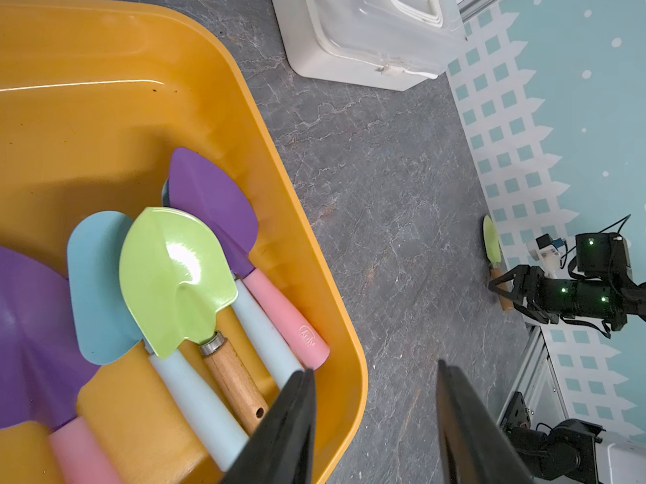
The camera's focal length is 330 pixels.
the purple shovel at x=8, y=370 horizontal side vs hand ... Left
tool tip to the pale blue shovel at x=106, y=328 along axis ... 99 mm
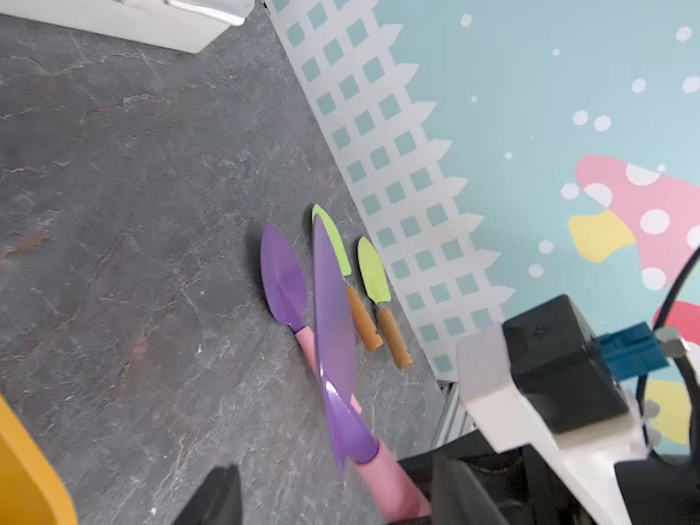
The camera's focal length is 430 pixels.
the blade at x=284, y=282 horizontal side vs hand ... Left
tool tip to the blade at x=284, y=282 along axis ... 344 mm
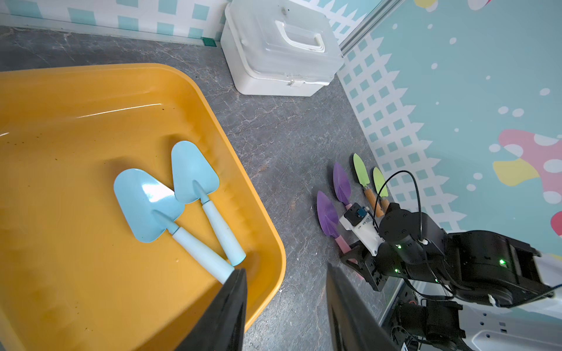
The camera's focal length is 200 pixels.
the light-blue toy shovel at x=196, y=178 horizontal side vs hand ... Left
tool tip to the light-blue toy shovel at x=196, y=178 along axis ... 223 mm
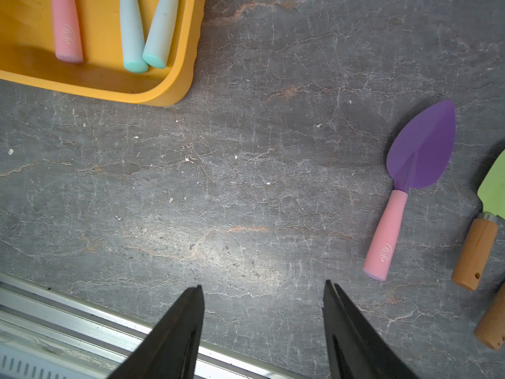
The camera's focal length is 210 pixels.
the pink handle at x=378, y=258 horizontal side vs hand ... Right
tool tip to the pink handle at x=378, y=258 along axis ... 121 mm
